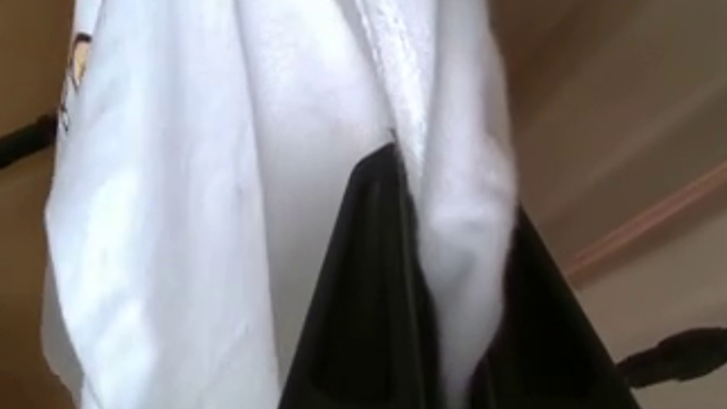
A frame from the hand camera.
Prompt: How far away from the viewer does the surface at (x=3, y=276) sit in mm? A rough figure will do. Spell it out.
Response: one thousand eighty-five millimetres

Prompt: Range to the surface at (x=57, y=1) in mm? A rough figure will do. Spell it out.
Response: one thousand two hundred seventy-seven millimetres

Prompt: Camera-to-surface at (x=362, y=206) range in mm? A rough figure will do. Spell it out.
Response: one hundred nine millimetres

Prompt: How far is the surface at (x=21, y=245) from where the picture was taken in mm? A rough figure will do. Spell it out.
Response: one thousand one hundred ten millimetres

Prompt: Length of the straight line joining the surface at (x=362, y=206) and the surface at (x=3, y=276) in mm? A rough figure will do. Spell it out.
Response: one thousand one hundred eighteen millimetres

